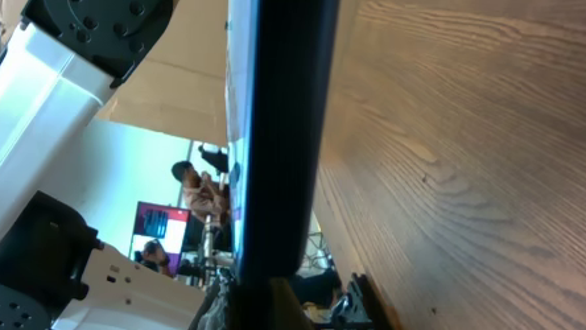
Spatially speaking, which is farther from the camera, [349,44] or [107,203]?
[107,203]

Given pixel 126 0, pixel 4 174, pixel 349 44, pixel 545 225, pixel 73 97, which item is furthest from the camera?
pixel 349 44

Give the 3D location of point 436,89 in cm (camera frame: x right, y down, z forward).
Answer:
(17.2, -9.2, 52.4)

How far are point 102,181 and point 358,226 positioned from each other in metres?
3.165

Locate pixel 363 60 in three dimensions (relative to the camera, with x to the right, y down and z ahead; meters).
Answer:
(0.127, -0.190, 0.774)

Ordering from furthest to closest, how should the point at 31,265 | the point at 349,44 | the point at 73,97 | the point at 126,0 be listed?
the point at 349,44, the point at 31,265, the point at 73,97, the point at 126,0

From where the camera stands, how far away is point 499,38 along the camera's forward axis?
429 mm

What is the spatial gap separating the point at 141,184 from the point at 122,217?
315mm

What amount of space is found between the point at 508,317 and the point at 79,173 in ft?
11.568

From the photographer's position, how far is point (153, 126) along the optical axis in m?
0.896

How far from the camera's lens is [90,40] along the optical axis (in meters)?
0.199

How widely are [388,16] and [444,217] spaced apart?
0.378m

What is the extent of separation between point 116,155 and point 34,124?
3.390 meters

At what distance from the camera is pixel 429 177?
1.652 ft

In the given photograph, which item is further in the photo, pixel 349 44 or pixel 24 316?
pixel 349 44

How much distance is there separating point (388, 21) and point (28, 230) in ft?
1.956

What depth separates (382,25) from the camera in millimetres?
715

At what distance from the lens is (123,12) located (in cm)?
19.3

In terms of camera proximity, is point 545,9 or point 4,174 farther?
point 545,9

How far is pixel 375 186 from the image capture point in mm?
634

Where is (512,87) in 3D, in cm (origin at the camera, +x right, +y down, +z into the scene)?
(20.0, -7.1, 40.0)

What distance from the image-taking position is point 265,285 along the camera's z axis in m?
0.076

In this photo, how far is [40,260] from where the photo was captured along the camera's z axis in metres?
0.298
